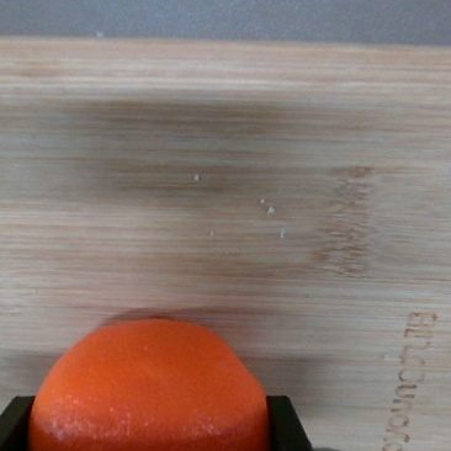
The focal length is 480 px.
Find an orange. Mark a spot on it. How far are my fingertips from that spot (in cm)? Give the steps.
Where the fingertips would meet: pixel (151, 413), depth ≈ 16.4 cm
Orange: pixel (148, 422), depth ≈ 12.1 cm
Ahead = object depth − fingertip depth = 12.1 − 16.4 = -4.3 cm
Right of the fingertips ≈ 0.2 cm
Down from the fingertips ≈ -1.4 cm
Total distance = √(ahead² + right² + down²) = √((-4.3)² + 0.2² + (-1.4)²) = 4.5 cm
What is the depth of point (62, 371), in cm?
13.8
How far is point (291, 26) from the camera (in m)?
0.14
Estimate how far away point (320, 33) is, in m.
0.14
